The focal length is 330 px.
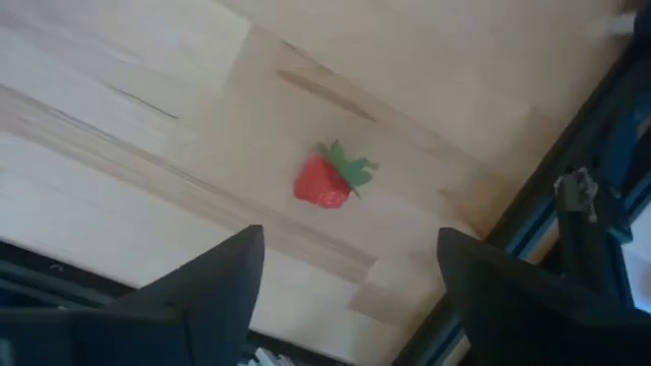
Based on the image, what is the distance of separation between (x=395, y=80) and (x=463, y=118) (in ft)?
0.166

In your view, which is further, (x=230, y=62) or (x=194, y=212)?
(x=194, y=212)

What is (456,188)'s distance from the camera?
22.4 cm

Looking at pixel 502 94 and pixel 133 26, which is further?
pixel 502 94

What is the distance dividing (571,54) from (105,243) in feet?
1.013

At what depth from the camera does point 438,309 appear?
24.3cm

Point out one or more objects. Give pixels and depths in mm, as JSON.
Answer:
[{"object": "strawberry", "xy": [331, 181], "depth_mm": 191}, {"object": "black frame rail", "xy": [580, 215], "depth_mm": 184}]

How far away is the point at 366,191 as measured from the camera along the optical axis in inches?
8.57

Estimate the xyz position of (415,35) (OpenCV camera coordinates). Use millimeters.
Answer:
(50, -85, 191)

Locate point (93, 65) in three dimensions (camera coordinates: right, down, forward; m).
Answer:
(-0.129, -0.064, 0.180)

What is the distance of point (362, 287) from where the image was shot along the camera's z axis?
0.781ft

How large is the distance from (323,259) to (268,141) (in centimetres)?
8.9

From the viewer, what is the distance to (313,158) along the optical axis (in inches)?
8.02

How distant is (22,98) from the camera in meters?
0.181

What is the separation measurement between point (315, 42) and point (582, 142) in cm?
17.4

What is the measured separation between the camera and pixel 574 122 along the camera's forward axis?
0.211 meters

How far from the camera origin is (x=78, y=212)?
199 mm

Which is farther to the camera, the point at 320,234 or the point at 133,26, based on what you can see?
the point at 320,234
